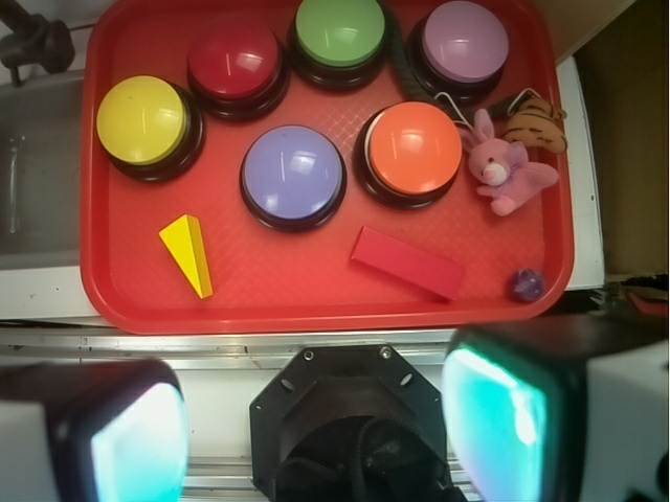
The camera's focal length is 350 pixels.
what's the real distance the point at (307, 189) to the red button @ (236, 62)
A) 18 cm B) 11 cm C) 6 cm
-> B) 11 cm
How long would a straight line from the pink button @ (466, 40) to the red block @ (408, 263) be?
A) 18 cm B) 10 cm
-> A) 18 cm
The red tray @ (315, 303) — depth?
A) 7 cm B) 4 cm C) 27 cm D) 14 cm
-> C) 27 cm
Estimate the camera's range to the yellow button @ (141, 119).
A) 16 cm B) 53 cm C) 36 cm D) 24 cm
-> D) 24 cm
Say the depth of the point at (90, 209).
A) 13 cm B) 48 cm C) 25 cm D) 91 cm
-> C) 25 cm
